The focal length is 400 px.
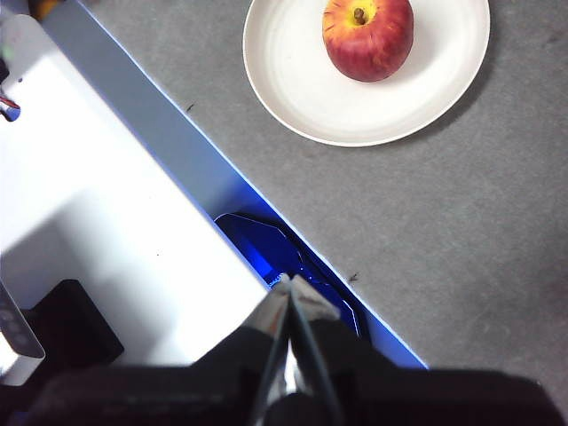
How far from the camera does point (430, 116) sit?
316mm

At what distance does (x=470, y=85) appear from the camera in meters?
0.330

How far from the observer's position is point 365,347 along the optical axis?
0.289 feet

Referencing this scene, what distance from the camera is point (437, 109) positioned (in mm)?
316

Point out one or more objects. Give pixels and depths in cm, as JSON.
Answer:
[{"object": "plate", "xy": [302, 89], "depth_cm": 35.9}]

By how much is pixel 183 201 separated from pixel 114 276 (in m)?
0.095

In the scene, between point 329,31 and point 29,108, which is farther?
point 29,108

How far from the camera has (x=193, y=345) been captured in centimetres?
34.8

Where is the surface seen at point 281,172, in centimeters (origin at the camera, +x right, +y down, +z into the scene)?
(-0.8, -3.5, 35.3)

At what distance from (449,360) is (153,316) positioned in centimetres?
24.9

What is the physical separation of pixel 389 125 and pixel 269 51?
0.432 feet

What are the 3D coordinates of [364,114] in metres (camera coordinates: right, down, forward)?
(0.062, -0.083, 0.341)

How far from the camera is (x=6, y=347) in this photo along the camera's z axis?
301mm

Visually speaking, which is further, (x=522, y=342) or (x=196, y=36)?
(x=196, y=36)

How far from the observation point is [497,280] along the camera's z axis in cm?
30.1

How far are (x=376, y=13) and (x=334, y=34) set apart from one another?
3.3 cm

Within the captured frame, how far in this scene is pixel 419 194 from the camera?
32.4 centimetres

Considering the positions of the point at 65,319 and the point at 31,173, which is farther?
the point at 31,173
